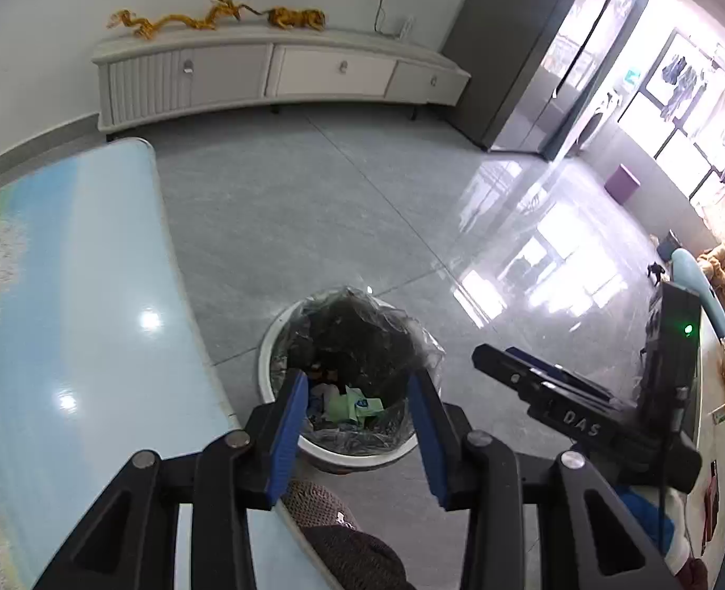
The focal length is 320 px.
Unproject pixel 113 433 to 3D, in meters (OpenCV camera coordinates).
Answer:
(-0.138, 0.077, 0.127)

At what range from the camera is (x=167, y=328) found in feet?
0.57

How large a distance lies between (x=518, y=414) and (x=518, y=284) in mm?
498

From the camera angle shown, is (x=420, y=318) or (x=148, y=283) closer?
(x=148, y=283)

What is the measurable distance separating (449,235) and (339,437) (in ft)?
2.91

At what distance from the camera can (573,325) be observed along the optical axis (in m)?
1.07

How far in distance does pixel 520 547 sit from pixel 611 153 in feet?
13.50

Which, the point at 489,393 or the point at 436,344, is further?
the point at 489,393

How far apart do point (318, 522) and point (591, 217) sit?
2.42m

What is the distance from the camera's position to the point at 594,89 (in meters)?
1.54

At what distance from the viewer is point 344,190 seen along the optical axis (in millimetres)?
1046

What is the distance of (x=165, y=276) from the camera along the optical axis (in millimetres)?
191

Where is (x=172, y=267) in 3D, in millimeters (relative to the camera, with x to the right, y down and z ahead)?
(-132, -19, 196)

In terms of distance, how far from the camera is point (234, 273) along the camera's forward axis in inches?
29.08

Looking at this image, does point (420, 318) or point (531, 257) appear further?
point (531, 257)

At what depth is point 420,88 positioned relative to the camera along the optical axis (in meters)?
1.40

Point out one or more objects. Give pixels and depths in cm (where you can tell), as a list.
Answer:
- green wrapper (355, 407): 49.5 cm
- white TV cabinet (279, 78): 99.2 cm
- white trash bin (279, 331): 40.5 cm
- glossy table (63, 307)

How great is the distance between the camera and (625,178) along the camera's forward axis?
7.570 feet
